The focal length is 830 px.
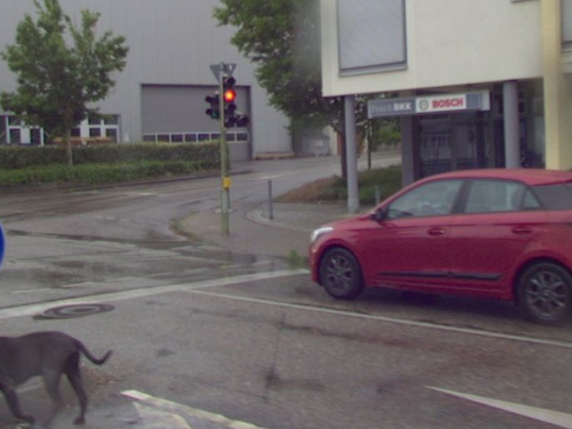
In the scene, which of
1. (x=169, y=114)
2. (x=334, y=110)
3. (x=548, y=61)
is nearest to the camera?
(x=548, y=61)

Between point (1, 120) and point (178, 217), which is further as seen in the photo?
point (1, 120)

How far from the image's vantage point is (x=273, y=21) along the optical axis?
23.7 metres

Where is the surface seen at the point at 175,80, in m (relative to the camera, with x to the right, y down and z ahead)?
(-7.21, -8.42, 53.40)

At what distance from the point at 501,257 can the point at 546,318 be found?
73 cm

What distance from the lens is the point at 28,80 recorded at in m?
39.1

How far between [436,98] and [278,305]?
46.2 feet

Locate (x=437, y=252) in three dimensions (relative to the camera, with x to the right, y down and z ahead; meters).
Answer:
(1.57, 0.37, 8.76)

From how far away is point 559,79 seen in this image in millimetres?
17499

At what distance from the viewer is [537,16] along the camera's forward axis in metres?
17.8

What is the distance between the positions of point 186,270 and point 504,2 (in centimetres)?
953

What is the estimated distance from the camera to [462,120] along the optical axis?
73.6 feet

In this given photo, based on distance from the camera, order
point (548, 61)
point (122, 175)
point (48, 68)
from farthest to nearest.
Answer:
point (122, 175) → point (48, 68) → point (548, 61)

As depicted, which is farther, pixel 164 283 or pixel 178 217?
pixel 178 217

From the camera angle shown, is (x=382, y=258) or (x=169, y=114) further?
(x=169, y=114)

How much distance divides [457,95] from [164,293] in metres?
10.7

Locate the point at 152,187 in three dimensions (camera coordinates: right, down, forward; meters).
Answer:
(-6.26, -1.23, 38.75)

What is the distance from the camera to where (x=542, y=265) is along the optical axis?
8206mm

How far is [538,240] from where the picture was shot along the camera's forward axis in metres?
8.03

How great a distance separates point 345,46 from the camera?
67.1 ft

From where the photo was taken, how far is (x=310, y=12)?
24.7 meters

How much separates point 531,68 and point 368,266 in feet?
33.7

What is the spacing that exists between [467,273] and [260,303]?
2.55 metres
